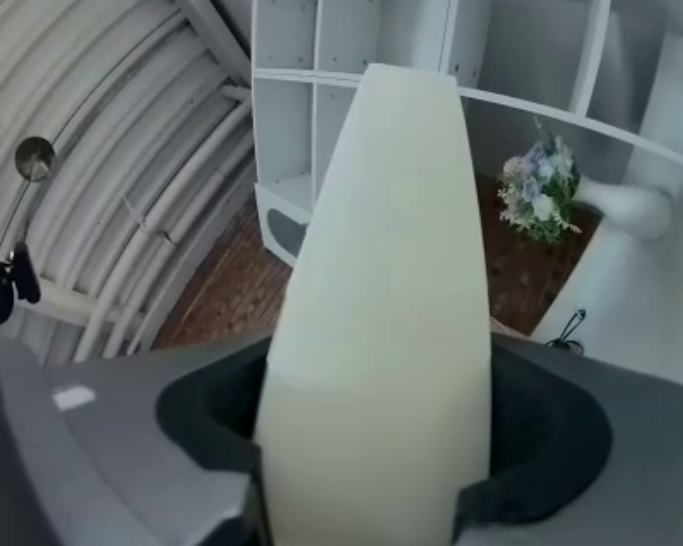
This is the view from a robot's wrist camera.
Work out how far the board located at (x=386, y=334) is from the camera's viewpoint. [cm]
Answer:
roughly 7.5 cm
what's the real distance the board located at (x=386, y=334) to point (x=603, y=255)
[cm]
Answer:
roughly 72.1 cm
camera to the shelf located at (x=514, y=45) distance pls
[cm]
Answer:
roughly 38.5 cm
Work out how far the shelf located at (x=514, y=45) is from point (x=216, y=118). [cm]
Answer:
roughly 176.6 cm
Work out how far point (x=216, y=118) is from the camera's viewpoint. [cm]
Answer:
roughly 148.5 cm
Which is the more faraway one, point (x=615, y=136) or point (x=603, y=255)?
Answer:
point (x=603, y=255)
